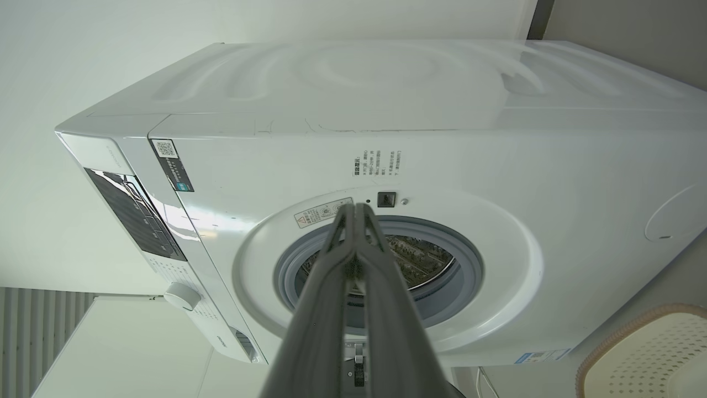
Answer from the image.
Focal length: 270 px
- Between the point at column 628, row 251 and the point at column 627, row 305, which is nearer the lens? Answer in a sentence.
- It looks like the point at column 628, row 251 is nearer.
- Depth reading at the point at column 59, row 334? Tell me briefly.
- Estimated at 131.3 centimetres.
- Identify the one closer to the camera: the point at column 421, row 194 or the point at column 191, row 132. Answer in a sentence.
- It's the point at column 191, row 132.
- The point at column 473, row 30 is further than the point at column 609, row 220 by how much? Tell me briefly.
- Roughly 38.4 centimetres farther from the camera.
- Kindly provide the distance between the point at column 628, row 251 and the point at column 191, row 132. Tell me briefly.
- About 59.0 centimetres.
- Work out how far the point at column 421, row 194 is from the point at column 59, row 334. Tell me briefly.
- Roughly 199.7 centimetres in a straight line.
